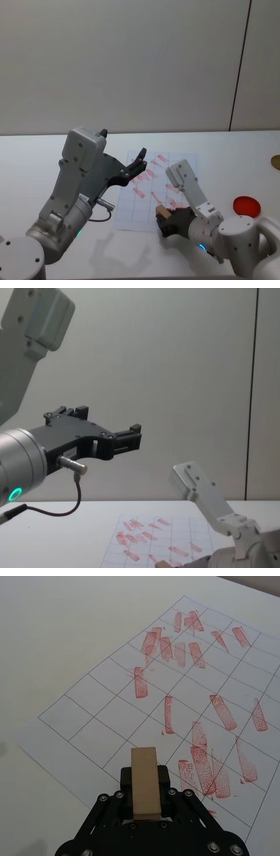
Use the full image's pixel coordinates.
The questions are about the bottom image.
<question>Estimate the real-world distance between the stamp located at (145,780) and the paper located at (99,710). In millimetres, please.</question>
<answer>77</answer>
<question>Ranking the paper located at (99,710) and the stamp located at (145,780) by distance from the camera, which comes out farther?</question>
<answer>paper</answer>
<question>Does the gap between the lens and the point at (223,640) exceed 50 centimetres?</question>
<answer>No.</answer>
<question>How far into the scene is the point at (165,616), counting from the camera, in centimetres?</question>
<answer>26.5</answer>
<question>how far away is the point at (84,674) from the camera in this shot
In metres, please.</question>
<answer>0.220</answer>
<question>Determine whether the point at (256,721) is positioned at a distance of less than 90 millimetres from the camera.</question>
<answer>No.</answer>
